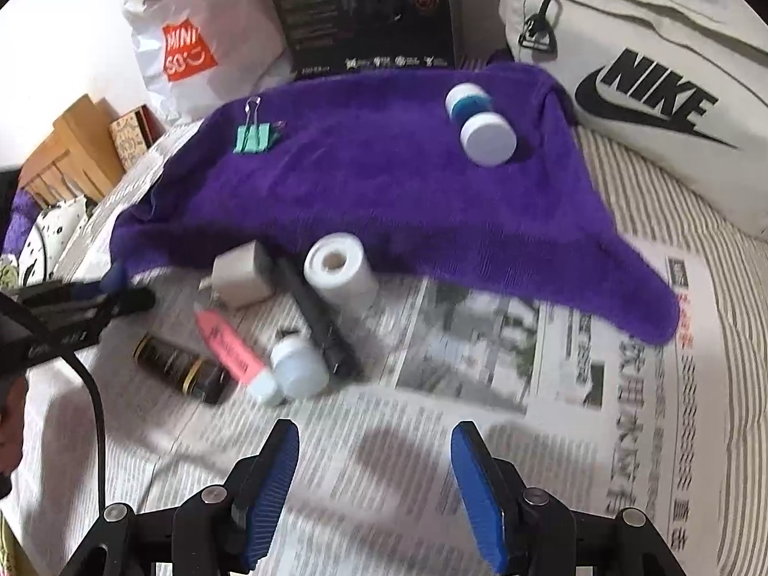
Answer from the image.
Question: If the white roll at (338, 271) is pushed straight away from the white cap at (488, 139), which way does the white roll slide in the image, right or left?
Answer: left

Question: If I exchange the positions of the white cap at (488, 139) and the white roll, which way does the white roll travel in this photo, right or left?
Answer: right

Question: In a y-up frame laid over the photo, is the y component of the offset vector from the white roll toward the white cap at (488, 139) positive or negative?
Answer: positive

